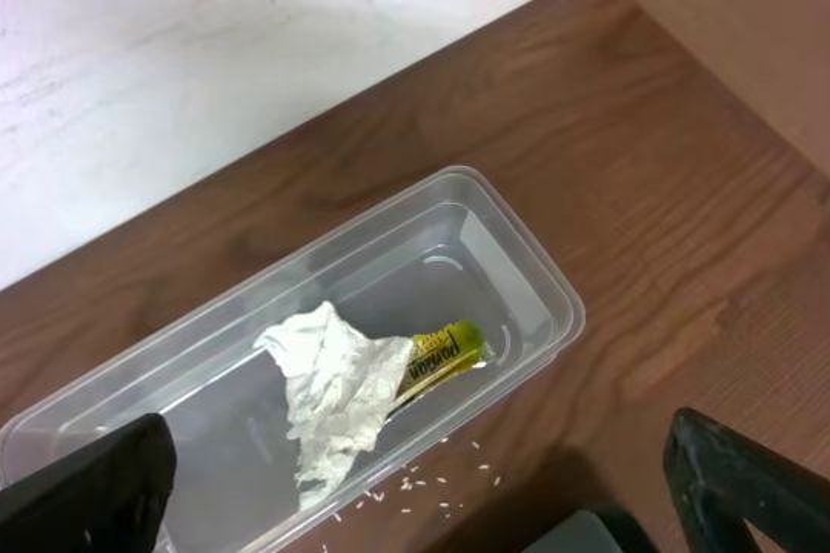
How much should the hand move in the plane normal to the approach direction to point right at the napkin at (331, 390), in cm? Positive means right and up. [-5.3, -13.8]
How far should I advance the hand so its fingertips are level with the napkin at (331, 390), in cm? 19.9
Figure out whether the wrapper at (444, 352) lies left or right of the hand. right
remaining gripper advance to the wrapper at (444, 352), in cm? 23.6
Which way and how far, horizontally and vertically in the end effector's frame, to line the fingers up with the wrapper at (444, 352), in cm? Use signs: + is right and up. [2.5, -13.2]
